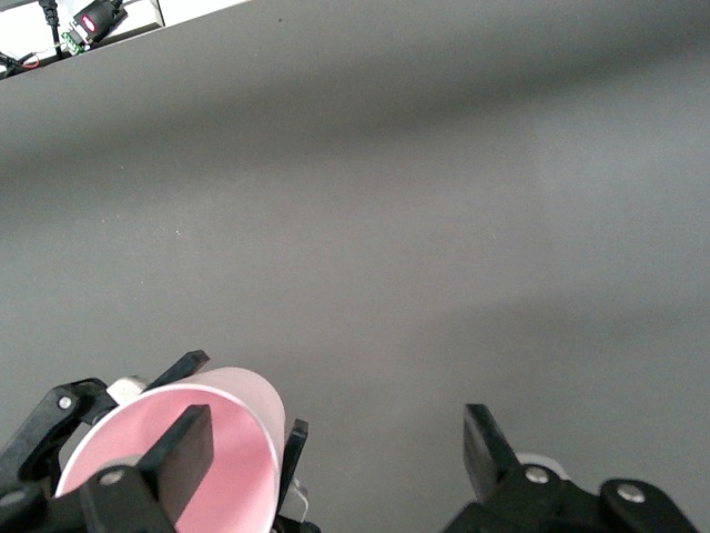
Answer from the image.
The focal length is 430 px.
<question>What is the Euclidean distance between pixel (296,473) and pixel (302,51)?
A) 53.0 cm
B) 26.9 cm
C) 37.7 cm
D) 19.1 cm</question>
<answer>A</answer>
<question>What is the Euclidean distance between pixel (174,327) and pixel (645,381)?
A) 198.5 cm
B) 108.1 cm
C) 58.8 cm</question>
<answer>C</answer>
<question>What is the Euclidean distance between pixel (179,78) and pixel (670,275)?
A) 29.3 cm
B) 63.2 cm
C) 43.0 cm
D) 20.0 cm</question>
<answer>B</answer>
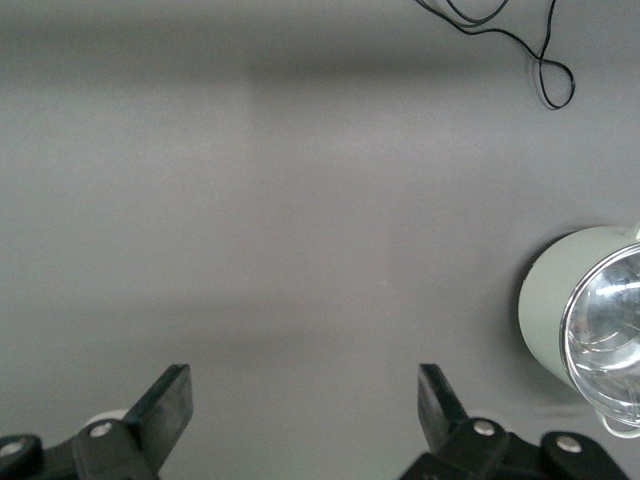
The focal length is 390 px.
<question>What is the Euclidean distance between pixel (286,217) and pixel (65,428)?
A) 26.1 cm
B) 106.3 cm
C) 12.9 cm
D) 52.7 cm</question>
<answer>D</answer>
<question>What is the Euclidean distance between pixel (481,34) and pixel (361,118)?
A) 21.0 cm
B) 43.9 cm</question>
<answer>A</answer>
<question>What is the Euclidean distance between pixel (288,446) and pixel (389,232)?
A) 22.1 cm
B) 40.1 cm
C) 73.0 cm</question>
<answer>B</answer>
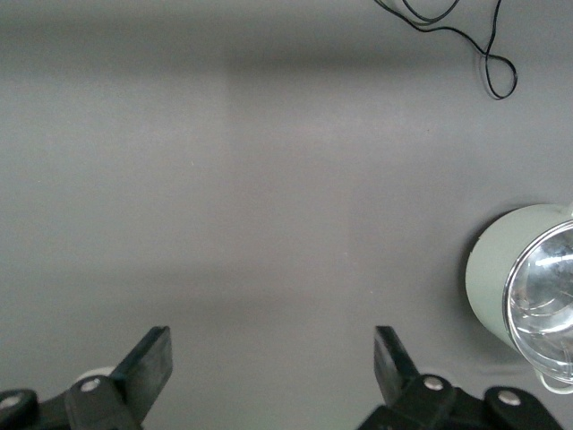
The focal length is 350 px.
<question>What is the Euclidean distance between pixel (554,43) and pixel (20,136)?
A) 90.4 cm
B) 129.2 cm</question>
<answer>A</answer>
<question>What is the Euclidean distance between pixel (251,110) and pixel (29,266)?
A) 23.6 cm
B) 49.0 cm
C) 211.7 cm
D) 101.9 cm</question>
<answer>B</answer>
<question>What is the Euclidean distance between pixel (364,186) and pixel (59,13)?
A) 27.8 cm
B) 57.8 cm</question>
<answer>B</answer>
